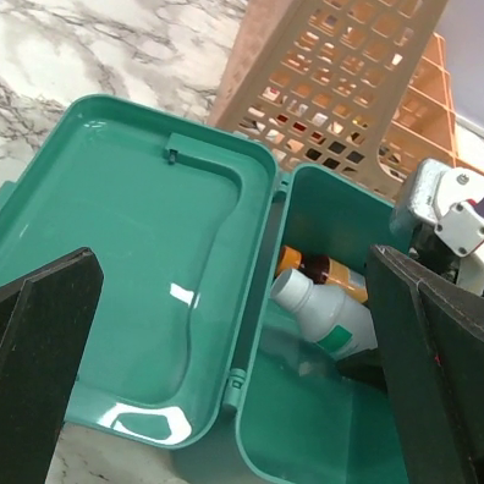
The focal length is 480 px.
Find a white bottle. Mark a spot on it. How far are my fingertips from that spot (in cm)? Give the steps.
Where the fingertips would meet: at (231, 256), depth ~ 14.9 cm
White bottle: at (333, 322), depth ~ 32.9 cm
Forward = object depth - fingertip depth = 32.9 - 14.9 = 18.0 cm
Right of the fingertips ~ 6.1 cm
Down from the fingertips ~ 6.7 cm
Total distance = sqrt(forward**2 + right**2 + down**2) = sqrt(18.0**2 + 6.1**2 + 6.7**2) = 20.2 cm
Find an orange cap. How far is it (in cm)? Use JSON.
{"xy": [290, 258], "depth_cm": 41.1}
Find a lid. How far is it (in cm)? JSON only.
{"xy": [165, 193], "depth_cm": 33.5}
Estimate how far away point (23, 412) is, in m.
0.10
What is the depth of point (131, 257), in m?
0.30
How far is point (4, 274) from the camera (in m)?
0.28
